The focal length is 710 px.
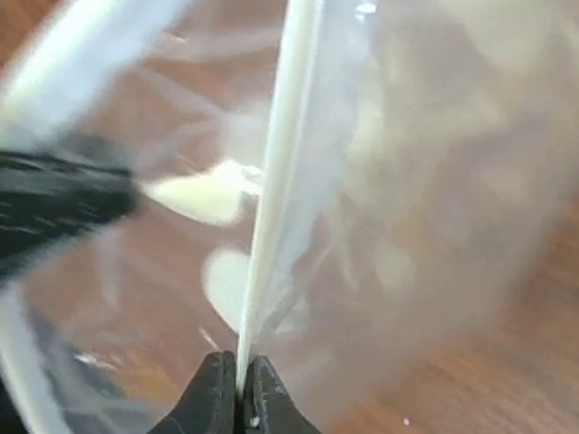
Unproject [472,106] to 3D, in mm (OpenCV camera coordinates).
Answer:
(87, -52, 349)

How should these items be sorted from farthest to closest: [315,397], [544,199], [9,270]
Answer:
[315,397]
[544,199]
[9,270]

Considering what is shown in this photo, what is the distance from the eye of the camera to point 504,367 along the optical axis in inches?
13.36

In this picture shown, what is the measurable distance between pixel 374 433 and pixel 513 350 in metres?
0.086

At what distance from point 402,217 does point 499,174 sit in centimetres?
4.9

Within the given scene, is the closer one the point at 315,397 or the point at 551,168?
the point at 551,168

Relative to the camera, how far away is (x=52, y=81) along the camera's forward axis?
14.6 cm

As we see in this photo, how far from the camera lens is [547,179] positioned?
33.8 cm

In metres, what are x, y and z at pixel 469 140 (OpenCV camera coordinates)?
(0.086, -0.036, 0.349)

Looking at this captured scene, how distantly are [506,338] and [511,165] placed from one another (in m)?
0.083

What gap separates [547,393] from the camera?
33.0 cm

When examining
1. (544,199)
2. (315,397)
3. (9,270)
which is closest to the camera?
(9,270)

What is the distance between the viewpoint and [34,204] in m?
0.150

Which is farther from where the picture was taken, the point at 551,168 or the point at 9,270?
the point at 551,168

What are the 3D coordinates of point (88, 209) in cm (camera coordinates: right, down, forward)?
(-4.6, -0.2, 15.9)

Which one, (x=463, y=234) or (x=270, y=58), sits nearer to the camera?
(x=463, y=234)

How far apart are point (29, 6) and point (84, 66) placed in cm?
41.0

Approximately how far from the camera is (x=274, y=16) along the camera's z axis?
410mm

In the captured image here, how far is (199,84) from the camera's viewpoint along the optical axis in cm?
42.9

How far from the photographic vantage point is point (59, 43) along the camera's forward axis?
0.476 ft

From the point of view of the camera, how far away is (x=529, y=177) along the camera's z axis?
0.341 m

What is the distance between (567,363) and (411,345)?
74 mm

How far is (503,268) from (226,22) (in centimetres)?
21.5
